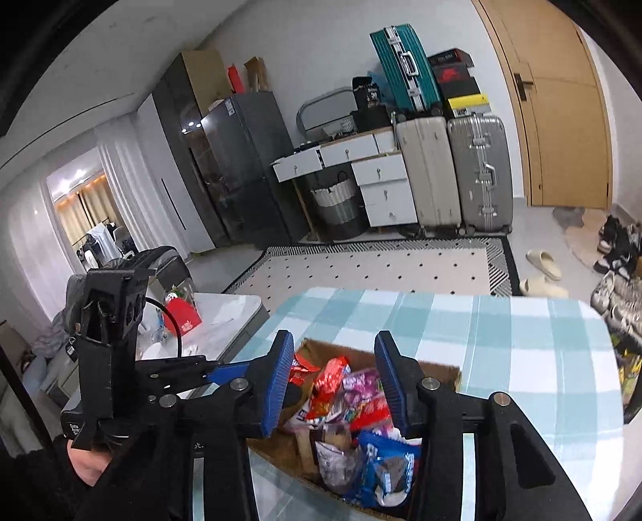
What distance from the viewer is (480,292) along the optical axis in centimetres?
110.9

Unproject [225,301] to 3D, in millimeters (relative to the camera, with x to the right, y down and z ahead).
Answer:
(-458, 106, 1001)

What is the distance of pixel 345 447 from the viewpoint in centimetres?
22.0

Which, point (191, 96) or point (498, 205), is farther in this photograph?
point (191, 96)

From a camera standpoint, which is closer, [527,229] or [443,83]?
[443,83]

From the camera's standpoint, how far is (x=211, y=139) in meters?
2.161

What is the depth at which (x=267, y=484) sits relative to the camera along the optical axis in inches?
9.80

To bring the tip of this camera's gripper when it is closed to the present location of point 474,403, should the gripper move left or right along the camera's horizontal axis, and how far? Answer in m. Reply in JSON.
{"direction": "right", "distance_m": 0.052}

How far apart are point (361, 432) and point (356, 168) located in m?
1.895

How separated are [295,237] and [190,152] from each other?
5.968ft

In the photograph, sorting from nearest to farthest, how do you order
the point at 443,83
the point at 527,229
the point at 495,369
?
the point at 495,369, the point at 443,83, the point at 527,229

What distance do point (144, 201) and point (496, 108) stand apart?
452.6cm

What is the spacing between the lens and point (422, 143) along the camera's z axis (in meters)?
1.419

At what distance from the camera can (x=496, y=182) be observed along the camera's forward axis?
130.8cm

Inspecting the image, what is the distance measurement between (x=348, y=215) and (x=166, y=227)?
2.928 metres

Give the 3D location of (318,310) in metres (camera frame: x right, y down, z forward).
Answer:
(-0.028, 0.076, 0.570)

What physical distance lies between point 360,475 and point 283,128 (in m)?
2.773

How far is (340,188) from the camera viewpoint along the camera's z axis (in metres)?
1.991

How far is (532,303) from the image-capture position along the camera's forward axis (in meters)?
0.362

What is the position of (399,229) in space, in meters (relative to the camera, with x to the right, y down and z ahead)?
(0.596, -0.417, 2.034)

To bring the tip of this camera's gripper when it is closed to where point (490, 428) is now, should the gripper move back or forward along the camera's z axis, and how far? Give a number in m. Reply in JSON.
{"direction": "back", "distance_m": 0.071}

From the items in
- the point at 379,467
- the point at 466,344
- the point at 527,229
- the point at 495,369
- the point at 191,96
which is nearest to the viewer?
the point at 379,467

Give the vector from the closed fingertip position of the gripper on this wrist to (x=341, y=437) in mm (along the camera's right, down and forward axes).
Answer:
(11, 141, 102)

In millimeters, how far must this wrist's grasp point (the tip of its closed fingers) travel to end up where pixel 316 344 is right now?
218

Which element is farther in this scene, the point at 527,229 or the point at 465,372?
the point at 527,229

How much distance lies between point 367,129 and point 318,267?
116.7 centimetres

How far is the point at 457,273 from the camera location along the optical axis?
1.309 m
